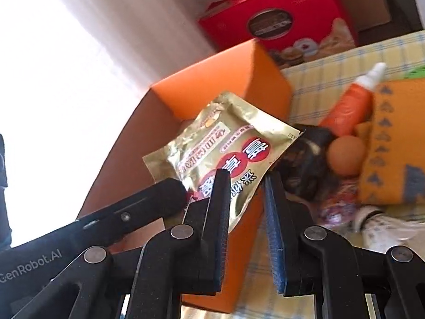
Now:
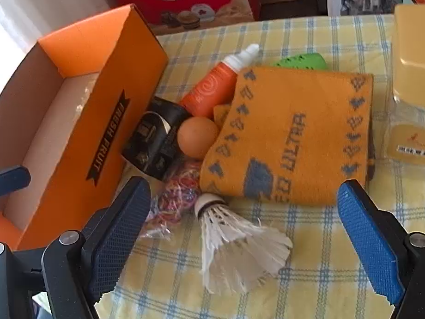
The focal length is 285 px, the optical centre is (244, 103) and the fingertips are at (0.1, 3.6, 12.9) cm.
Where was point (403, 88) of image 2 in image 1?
out of view
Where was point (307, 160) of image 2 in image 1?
out of view
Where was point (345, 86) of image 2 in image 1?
out of view
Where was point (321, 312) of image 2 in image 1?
out of view
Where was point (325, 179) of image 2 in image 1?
out of view
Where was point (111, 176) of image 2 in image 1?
[256, 206]
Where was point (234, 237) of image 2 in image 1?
[411, 234]
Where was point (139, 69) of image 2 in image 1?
[273, 100]
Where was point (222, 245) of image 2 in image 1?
[400, 245]
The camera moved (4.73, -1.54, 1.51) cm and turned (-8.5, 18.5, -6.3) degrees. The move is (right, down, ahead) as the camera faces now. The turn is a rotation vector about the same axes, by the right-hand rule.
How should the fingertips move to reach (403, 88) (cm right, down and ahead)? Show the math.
In image 1: out of view, so can't triangulate
Depth by eye ≈ 13.1 cm
Right of the camera ≈ 8.2 cm
Down from the camera ≈ -0.8 cm
Offset = (right, down, depth) − fingertips = (8.2, -0.8, 13.1) − (0.1, 3.6, 12.9) = (8.1, -4.4, 0.2) cm
Would the fingertips close on that exact spot? no
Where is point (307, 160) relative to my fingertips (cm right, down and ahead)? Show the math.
In image 1: out of view, so can't triangulate
Depth by eye ≈ 19.9 cm
Right of the camera ≈ 4.6 cm
Down from the camera ≈ 4.1 cm
Offset = (right, down, depth) − fingertips = (4.6, 4.1, 19.9) − (0.1, 3.6, 12.9) = (4.5, 0.5, 7.0) cm
Would the fingertips close on that exact spot? no
